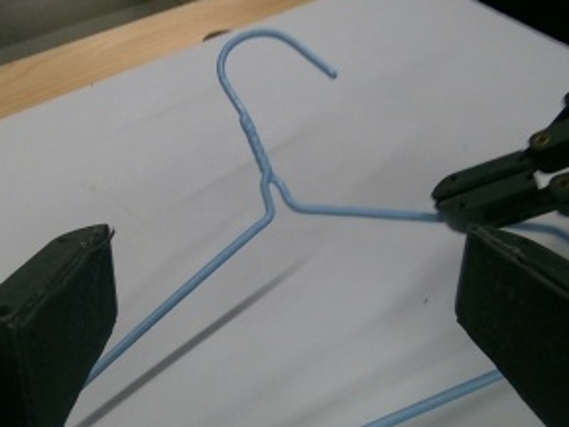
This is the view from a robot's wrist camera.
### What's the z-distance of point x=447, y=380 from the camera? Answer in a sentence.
In this image, the depth of point x=447, y=380 is roughly 21.8 cm.

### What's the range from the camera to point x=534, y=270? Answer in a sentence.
The estimated depth of point x=534, y=270 from the camera is 8.1 cm.

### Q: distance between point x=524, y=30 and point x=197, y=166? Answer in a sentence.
Measured in 3D, the distance from point x=524, y=30 to point x=197, y=166 is 37.0 cm.

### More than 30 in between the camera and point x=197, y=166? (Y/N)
N

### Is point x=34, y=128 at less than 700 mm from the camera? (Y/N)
Y

